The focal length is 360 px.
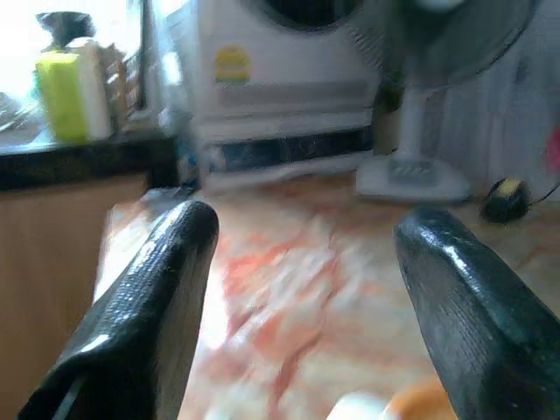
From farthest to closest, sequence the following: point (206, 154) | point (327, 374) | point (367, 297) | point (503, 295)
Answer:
point (206, 154) → point (367, 297) → point (327, 374) → point (503, 295)

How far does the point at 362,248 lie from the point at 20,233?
83.1cm

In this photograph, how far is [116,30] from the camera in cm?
96.4

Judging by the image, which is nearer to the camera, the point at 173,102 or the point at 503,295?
the point at 503,295

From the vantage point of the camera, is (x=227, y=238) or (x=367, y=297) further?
(x=227, y=238)

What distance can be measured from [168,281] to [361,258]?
466mm

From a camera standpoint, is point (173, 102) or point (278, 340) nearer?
point (278, 340)

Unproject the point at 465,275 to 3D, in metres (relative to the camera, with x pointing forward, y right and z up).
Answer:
(0.068, 0.035, -0.013)

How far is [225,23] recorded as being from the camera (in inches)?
30.73

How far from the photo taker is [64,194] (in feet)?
2.910

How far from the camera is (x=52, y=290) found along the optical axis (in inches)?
36.75

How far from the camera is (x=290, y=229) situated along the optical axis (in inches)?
23.63

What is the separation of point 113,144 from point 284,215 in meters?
0.532

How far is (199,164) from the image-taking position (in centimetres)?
93.9

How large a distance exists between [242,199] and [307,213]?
0.157 m

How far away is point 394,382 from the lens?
0.302 meters

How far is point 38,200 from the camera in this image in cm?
86.5

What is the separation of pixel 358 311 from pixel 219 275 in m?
0.184

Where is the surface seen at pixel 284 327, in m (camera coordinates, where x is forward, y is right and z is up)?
(0.368, 0.001, -0.125)

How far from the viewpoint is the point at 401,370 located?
31.4 cm

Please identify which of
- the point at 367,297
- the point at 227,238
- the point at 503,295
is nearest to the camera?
the point at 503,295

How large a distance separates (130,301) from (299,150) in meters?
0.944

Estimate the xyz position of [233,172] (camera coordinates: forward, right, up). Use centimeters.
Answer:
(93.3, -13.2, 9.0)
